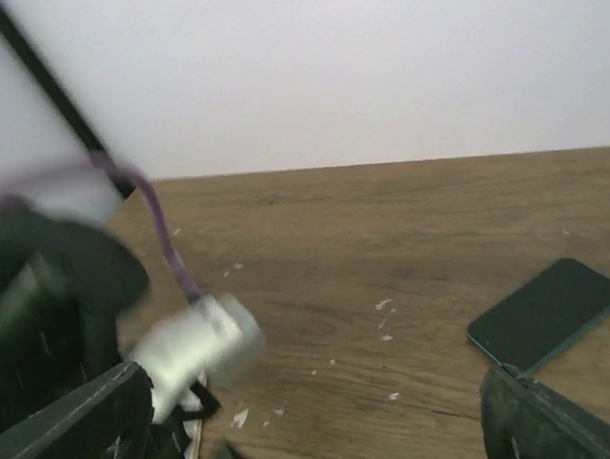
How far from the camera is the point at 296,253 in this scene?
1.973 ft

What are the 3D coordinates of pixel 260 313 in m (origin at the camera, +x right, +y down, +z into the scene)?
(-0.057, 0.107, 0.539)

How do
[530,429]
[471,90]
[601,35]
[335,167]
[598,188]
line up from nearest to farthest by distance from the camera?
[530,429] → [601,35] → [598,188] → [471,90] → [335,167]

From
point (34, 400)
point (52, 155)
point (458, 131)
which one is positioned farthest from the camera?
point (52, 155)

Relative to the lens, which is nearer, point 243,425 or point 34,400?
point 34,400

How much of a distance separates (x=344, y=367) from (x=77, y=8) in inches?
27.05

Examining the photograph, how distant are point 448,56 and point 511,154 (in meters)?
0.17

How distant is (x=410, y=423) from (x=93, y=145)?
82.6 cm

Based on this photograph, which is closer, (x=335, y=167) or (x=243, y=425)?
(x=243, y=425)

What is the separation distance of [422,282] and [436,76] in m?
0.28

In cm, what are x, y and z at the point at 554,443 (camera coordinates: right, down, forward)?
(4.0, 3.4, 6.6)

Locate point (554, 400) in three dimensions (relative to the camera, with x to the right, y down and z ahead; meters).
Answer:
(0.044, 0.030, 0.073)

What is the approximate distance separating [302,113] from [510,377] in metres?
0.64

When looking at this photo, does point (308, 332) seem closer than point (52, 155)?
Yes

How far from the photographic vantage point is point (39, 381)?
0.18m

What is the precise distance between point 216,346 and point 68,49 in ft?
2.41

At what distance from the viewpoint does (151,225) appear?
79.5 centimetres

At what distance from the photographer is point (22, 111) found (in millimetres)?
781

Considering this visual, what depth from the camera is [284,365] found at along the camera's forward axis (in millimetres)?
468

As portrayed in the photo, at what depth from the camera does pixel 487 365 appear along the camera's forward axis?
395mm

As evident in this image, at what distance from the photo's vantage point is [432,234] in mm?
543

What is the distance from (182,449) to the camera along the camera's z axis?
0.23 meters

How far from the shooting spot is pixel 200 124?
2.541ft
